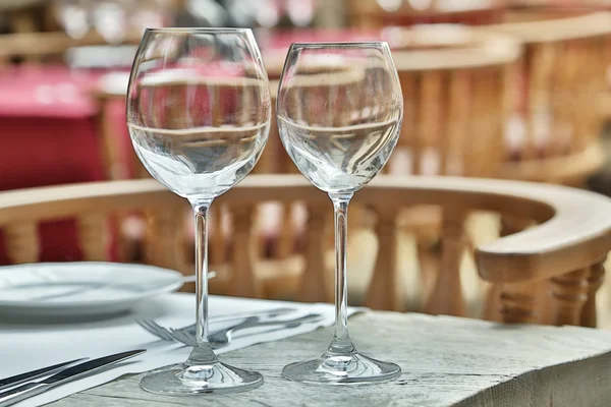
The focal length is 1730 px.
The distance between the lens and point (377, 321) is 125.4 cm.
In camera coordinates, the wine glass base at (201, 380) has a depth of 107.5 cm.
Taking depth into account, the wine glass base at (201, 380) and point (377, 321) are 21.5 cm apart.
In this image, the depth of point (586, 281) is roughly 137.6 cm.
In this image, the depth of the wine glass at (198, 154) is roughly 103.8 cm.
